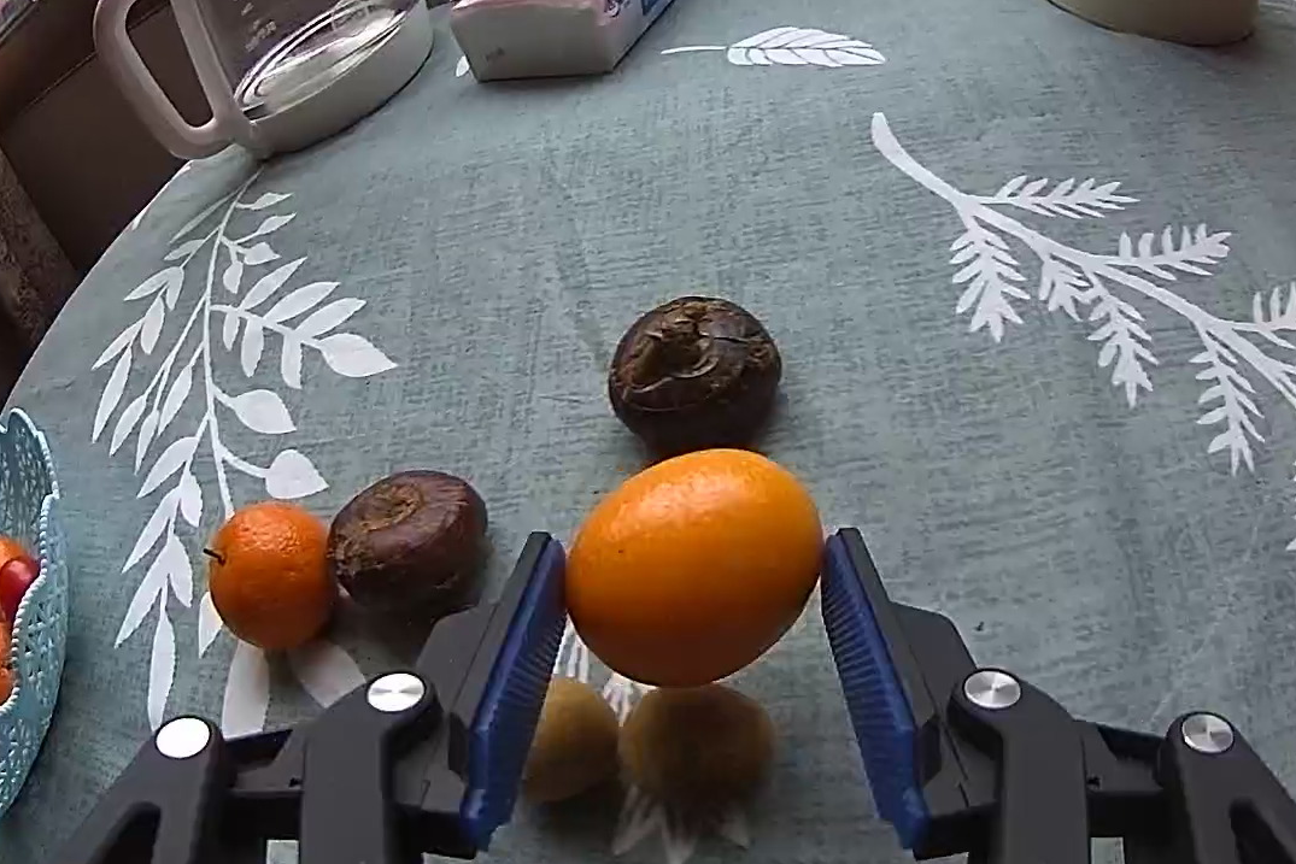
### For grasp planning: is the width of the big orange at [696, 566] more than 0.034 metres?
yes

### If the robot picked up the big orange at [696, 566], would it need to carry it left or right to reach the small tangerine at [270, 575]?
left

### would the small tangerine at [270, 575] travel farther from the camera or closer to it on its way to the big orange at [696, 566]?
closer

